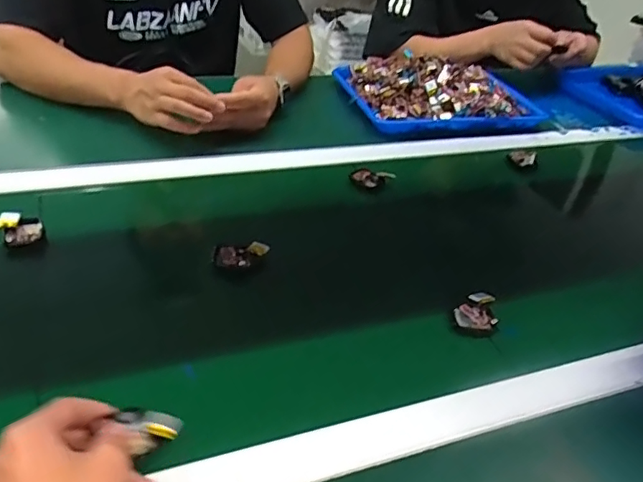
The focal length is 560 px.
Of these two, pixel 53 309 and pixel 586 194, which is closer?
pixel 53 309

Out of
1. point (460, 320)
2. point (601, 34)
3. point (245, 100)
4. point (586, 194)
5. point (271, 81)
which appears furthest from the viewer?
point (586, 194)

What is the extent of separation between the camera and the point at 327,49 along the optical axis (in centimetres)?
241.0

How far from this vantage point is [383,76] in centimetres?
98.0

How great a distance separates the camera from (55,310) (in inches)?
33.35

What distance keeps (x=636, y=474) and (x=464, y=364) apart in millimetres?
166

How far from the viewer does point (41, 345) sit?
846 millimetres

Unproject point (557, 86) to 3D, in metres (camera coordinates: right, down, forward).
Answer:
(0.511, -0.335, 1.211)

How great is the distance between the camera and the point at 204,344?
816mm

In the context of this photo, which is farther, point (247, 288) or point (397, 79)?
point (397, 79)

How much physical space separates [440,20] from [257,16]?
40.7 centimetres

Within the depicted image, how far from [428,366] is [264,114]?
1.413 ft

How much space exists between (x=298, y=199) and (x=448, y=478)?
424 millimetres

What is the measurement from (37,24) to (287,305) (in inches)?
23.08

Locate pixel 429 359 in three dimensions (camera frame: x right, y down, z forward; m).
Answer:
(0.111, 0.122, 0.573)

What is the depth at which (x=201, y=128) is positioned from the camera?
29.70 inches

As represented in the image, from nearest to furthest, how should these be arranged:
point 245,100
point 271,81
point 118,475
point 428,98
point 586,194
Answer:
point 118,475 < point 245,100 < point 271,81 < point 428,98 < point 586,194

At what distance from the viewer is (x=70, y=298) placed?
849 millimetres

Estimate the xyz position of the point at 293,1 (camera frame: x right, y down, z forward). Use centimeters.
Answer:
(-5.2, -44.3, 102.9)

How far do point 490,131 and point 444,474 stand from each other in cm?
64.1

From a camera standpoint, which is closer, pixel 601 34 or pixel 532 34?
pixel 532 34

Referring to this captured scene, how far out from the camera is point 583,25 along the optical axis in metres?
1.258

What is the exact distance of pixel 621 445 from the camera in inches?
18.30
